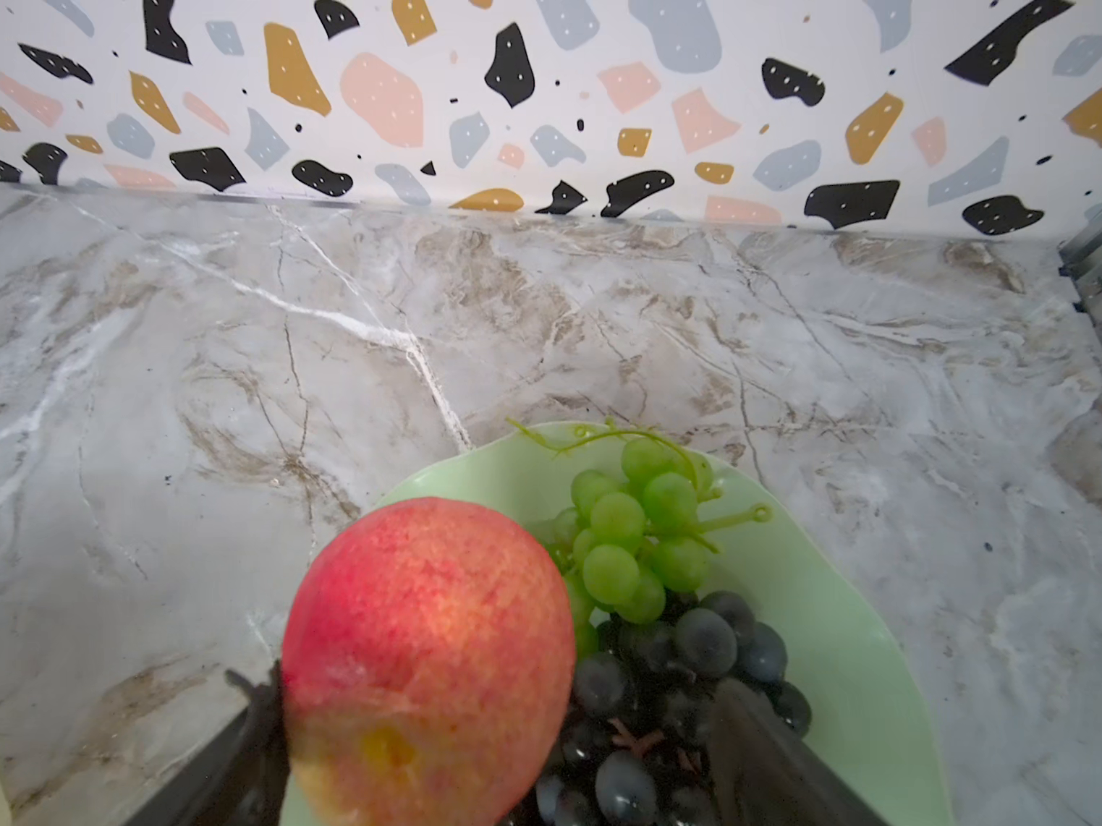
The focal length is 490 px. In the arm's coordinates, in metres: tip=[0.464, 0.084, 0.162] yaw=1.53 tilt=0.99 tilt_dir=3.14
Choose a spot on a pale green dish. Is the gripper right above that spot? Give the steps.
Pale green dish: pixel (835, 601)
Where the gripper would land: (506, 708)
Offset right in the image ≈ 0.115 m
Offset up in the image ≈ 0.036 m
Image right, in the arm's axes = (cos(yaw), sin(yaw)) = (cos(1.53), sin(1.53)) = (0.041, 0.999)
Image up, in the arm's axes = (-sin(yaw), cos(yaw)) = (-0.999, 0.041)
Move = offset right × image right + offset up × image up = 0.115 × (0.041, 0.999) + 0.036 × (-0.999, 0.041) = (-0.031, 0.116) m
New position = tip + move = (0.464, 0.084) + (-0.031, 0.116) = (0.433, 0.200) m
Distance to move = √((-0.031)² + 0.116²) = 0.120 m
Lined up (within 0.02 m)? 0.120 ≥ 0.02, so no
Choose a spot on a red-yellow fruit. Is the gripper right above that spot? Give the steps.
Red-yellow fruit: pixel (428, 670)
Where the gripper would land: (506, 708)
Offset right in the image ≈ -0.012 m
Offset up in the image ≈ 0.005 m
Image right, in the arm's axes = (cos(yaw), sin(yaw)) = (cos(1.53), sin(1.53)) = (0.041, 0.999)
Image up, in the arm's axes = (-sin(yaw), cos(yaw)) = (-0.999, 0.041)
Move = offset right × image right + offset up × image up = -0.012 × (0.041, 0.999) + 0.005 × (-0.999, 0.041) = (-0.005, -0.012) m
New position = tip + move = (0.464, 0.084) + (-0.005, -0.012) = (0.459, 0.072) m
Distance to move = √((-0.005)² + (-0.012)²) = 0.013 m
Lined up (within 0.02 m)? 0.013 < 0.02, so yes
